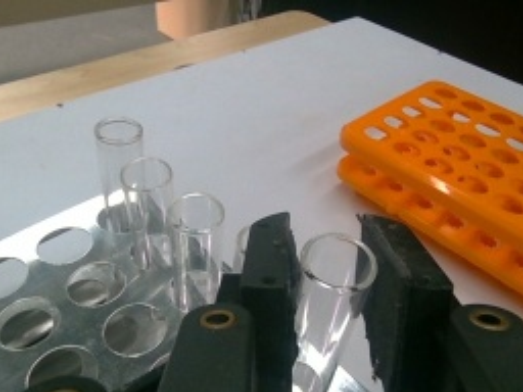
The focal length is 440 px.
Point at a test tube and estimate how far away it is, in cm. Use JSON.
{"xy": [119, 133], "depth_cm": 15.0}
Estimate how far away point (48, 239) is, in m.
0.16
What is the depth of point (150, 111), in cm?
36.5
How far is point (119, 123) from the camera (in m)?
0.15
